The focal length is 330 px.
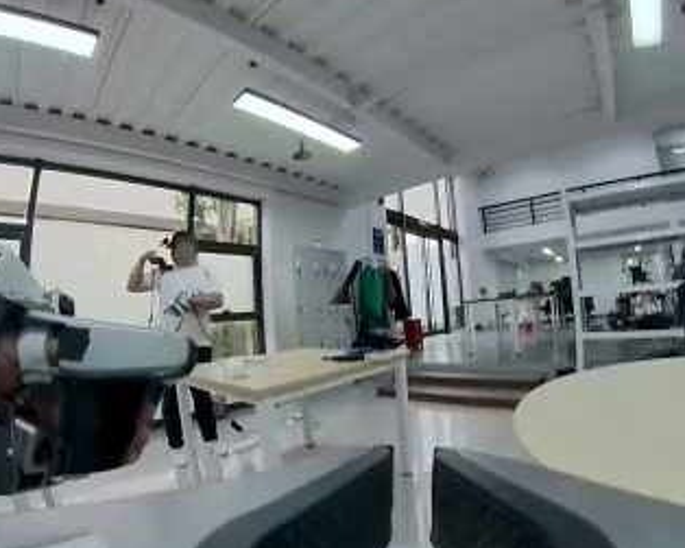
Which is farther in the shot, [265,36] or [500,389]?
[500,389]

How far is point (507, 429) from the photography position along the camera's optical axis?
7.092ft

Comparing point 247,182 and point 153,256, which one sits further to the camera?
point 247,182

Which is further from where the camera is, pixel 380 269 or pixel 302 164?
pixel 380 269

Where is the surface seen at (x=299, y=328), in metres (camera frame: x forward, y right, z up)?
(3.879, -0.505, -0.633)

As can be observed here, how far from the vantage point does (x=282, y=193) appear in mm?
4552

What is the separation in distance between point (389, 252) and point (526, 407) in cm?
479.8

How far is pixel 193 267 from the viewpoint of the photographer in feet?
8.078

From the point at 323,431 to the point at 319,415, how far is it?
0.447 m

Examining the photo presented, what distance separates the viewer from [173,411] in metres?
2.313

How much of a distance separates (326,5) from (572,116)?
8.776 ft

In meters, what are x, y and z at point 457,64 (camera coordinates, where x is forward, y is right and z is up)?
(2.258, 0.832, 1.677)

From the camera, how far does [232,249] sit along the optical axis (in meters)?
4.286

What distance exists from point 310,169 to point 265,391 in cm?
370.0

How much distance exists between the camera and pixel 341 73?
8.242 ft

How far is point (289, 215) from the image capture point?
4.600 metres

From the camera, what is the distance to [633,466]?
0.302m

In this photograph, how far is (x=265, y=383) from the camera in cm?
128.3

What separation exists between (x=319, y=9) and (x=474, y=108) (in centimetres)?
179.0

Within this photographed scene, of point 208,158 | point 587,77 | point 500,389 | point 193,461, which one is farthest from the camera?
point 208,158

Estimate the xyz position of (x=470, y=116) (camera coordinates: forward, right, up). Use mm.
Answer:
(3059, 1259, 1654)

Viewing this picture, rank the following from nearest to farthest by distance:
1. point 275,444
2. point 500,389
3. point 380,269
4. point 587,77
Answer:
point 275,444, point 587,77, point 500,389, point 380,269

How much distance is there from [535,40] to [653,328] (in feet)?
8.446
